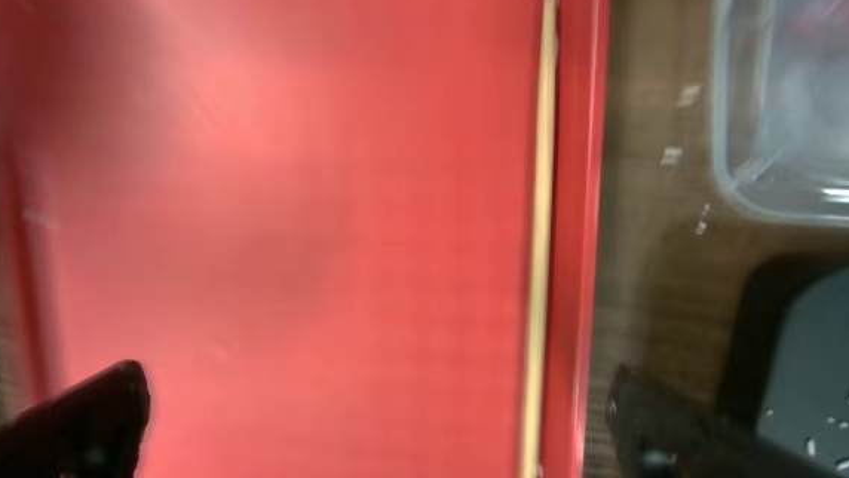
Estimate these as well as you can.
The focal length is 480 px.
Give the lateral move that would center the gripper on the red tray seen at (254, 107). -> Left 2.3 in
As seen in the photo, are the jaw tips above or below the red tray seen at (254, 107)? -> Below
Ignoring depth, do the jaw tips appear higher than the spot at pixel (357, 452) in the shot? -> Yes
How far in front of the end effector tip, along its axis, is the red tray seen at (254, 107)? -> Roughly 6.1 in
